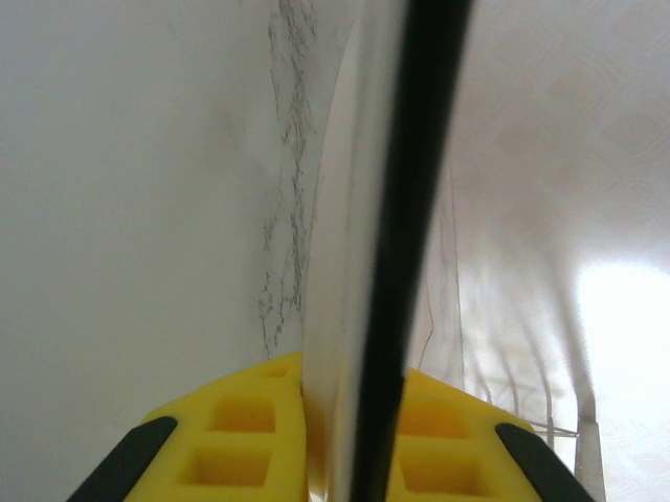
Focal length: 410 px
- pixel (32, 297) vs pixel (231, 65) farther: Pixel (231, 65)
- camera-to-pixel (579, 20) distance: 0.265 meters
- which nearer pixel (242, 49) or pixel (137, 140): Pixel (137, 140)
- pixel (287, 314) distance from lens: 0.138 meters
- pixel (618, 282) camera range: 0.313 meters
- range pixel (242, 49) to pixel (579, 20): 0.257 meters
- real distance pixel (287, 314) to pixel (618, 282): 0.293 meters
